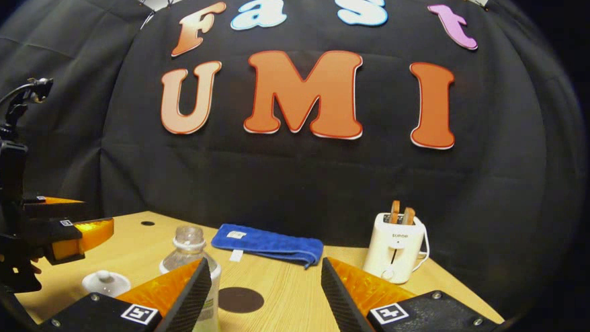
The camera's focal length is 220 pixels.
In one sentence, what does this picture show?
A gripper with orange fingers reaches over a wooden table holding a clear bottle, a folded blue cloth and a white toaster, with colourful letters on a black backdrop behind.
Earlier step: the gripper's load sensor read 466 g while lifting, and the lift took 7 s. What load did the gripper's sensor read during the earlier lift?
466 g
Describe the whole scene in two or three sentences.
A light wooden table holds a clear bottle, a folded blue cloth, a small white lid-like object and a white toaster with brown slices sticking out. Two orange gripper fingers reach in from the bottom, and another dark and orange robot part is at the left. Behind the table hangs a black cloth with large colourful letters spelling "Fast UMI".
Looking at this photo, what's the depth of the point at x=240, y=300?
30.1 cm
